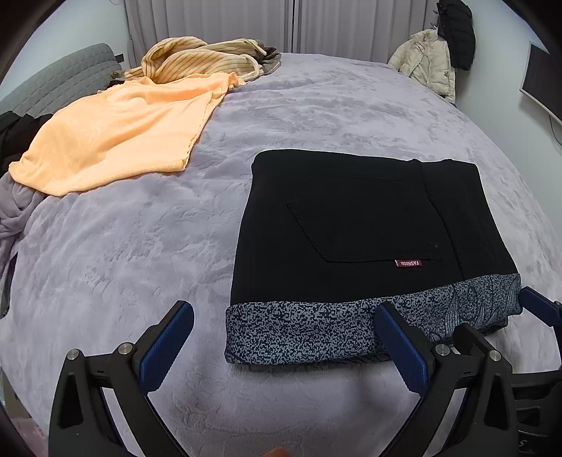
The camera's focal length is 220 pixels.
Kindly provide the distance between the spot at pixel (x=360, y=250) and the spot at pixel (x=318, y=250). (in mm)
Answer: It comes to 29 millimetres.
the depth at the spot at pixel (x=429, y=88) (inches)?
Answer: Depth: 40.4 inches.
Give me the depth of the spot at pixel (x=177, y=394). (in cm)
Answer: It's 11.9 centimetres away.
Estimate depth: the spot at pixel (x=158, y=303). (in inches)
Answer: 6.5 inches or so.
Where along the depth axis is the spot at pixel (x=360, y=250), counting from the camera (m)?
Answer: About 0.141 metres from the camera.
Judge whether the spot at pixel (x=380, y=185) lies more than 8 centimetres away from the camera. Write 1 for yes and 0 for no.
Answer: 1
